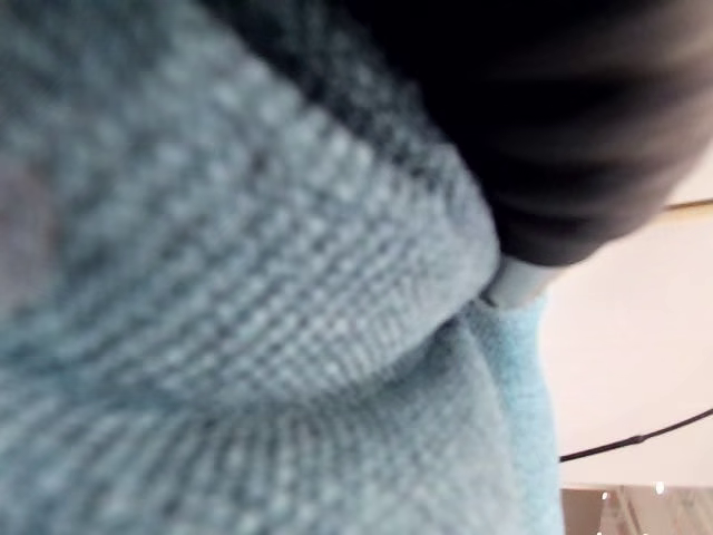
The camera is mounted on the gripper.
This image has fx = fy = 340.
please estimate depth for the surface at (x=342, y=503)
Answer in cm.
Its depth is about 6.8 cm.

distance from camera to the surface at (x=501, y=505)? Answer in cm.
Looks like 7.1 cm.

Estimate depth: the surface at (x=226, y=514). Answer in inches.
Around 2.4 in.

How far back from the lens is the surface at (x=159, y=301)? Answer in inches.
1.3 in, roughly.

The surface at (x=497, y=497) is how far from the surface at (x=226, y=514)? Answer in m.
Somewhere around 0.054 m.

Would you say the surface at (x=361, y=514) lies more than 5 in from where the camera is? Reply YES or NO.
NO.

